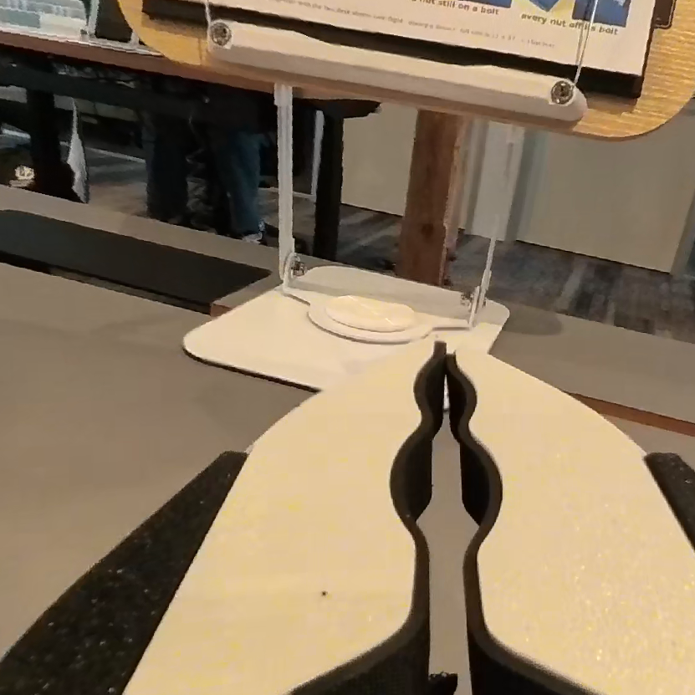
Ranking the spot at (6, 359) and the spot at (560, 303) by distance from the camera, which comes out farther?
the spot at (560, 303)

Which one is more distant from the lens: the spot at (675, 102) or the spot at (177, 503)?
the spot at (675, 102)

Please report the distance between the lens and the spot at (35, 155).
about 99.1 inches

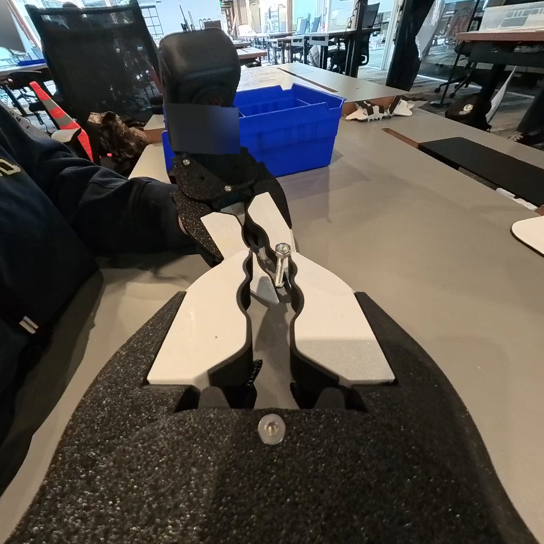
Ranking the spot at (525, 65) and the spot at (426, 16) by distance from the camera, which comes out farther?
the spot at (426, 16)

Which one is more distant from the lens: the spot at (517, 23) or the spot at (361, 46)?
the spot at (361, 46)

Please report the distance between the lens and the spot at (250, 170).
about 8.0 inches

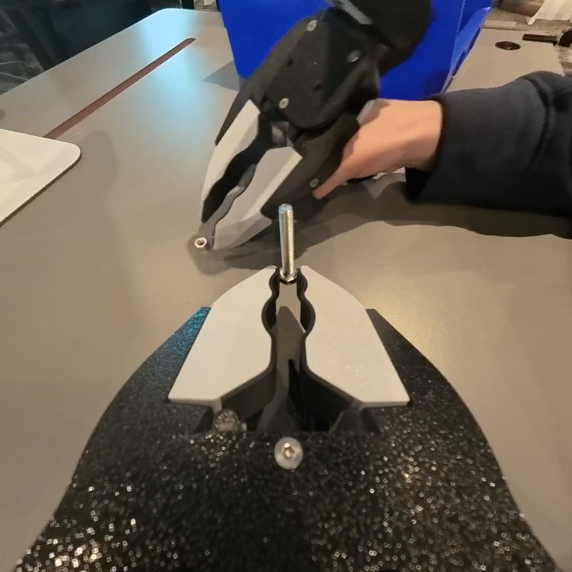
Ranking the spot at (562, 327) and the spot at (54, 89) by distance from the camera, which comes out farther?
the spot at (54, 89)

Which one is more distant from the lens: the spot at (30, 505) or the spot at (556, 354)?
the spot at (556, 354)

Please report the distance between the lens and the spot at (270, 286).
about 4.3 inches

